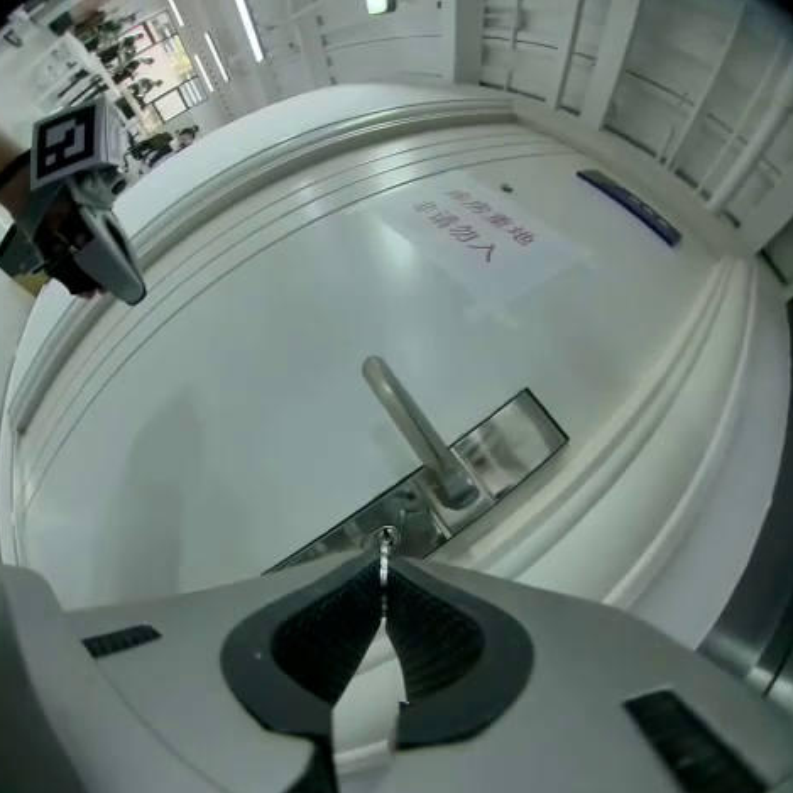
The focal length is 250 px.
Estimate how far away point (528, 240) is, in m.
0.32
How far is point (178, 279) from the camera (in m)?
0.36
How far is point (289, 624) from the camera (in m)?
0.05
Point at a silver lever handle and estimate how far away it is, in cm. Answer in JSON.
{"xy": [453, 486], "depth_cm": 16.9}
